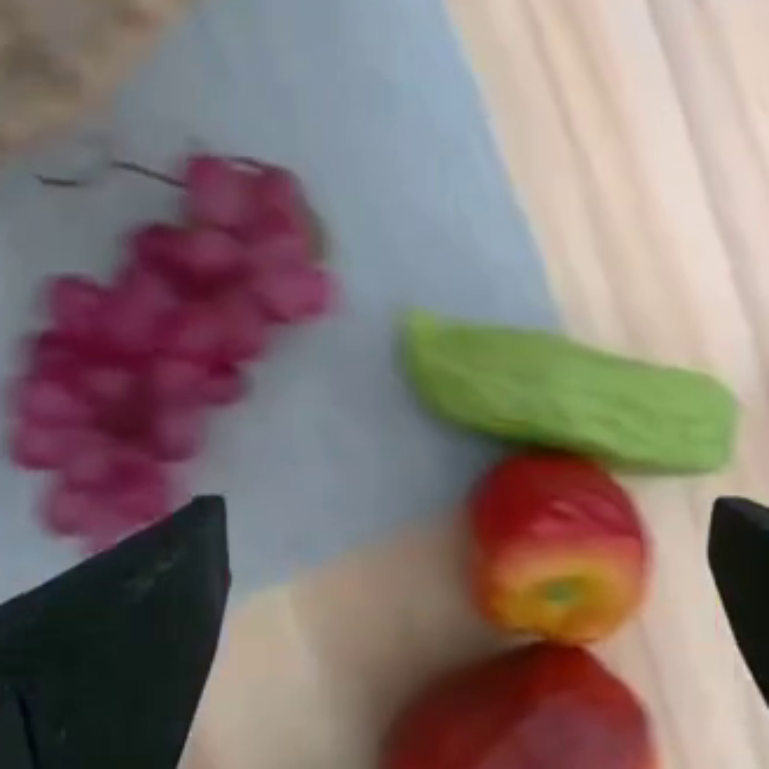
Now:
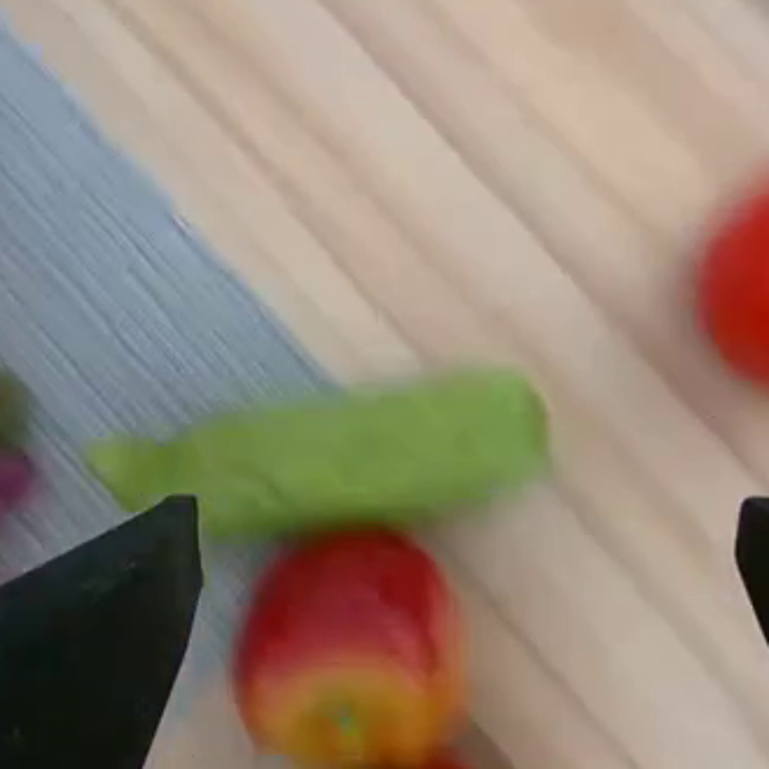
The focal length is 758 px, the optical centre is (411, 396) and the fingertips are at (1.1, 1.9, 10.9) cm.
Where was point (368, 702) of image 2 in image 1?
[584, 590]
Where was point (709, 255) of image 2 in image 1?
out of view
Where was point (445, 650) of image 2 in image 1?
[644, 572]
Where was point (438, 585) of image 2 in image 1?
[638, 522]
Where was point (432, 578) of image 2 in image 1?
[635, 515]
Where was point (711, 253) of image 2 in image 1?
out of view
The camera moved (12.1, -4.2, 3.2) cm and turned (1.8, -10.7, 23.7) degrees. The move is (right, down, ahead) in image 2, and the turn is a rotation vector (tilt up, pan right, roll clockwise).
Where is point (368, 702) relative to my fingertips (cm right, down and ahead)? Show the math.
Match in image 1: (584, 590)
Lens distortion: small
Without the rotation = (584, 590) rotated by (-1.8, 10.7, -23.7) degrees = (815, 506)
Parallax in x = 815 − 368 = 447 px
Pixels from centre = 815 − 411 = 404 px
Depth = (focal length × move right − pixels from centre × move ahead) / parallax = (758 × 12.1 − 404 × 3.2) / 447 = (9171.8 − 1292.8) / 447 = 7879 / 447 = 17.6 cm
Right of the camera = (x − centre x) × depth / focal length = (368 − 411) × 17.6 / 758 = -1.0 cm
Down from the camera = (y − centre y) × depth / focal length = (702 − 396) × 17.6 / 758 = 7.1 cm
Offset = (right, down, depth) − fingertips = (-1.0, 7.1, 17.6) − (1.1, 1.9, 10.9) = (-2.1, 5.2, 6.7) cm
Between the fingers? no
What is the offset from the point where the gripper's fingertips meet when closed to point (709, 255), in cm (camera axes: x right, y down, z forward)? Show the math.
Match in image 1: out of view, so can't triangulate
Depth by eye ≈ 23.2 cm
Right of the camera = (x − centre x) × depth / focal length = (709 − 411) × 23.2 / 758 = 9.1 cm
Down from the camera = (y − centre y) × depth / focal length = (255 − 396) × 23.2 / 758 = -4.3 cm
Offset = (right, down, depth) − fingertips = (9.1, -4.3, 23.2) − (1.1, 1.9, 10.9) = (8.0, -6.2, 12.3) cm
Between the fingers? no
